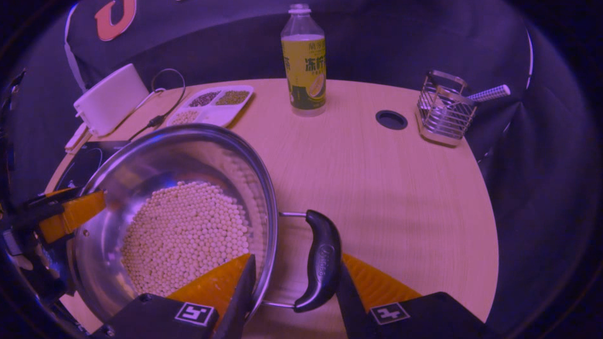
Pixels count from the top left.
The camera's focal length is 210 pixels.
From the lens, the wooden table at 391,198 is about 22.3cm away.
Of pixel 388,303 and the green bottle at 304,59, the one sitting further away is the green bottle at 304,59.
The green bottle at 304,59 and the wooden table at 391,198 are 23.8cm apart.
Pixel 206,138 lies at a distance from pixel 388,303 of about 22.9cm.
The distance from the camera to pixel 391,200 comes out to 22.2cm.
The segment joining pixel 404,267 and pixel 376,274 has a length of 9.6cm.
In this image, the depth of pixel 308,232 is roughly 20.5cm.
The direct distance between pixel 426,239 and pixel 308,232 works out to 13.4cm.
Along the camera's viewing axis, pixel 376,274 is 10.4cm out.
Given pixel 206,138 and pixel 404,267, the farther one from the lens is pixel 206,138.
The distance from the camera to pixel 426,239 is 18.4cm.
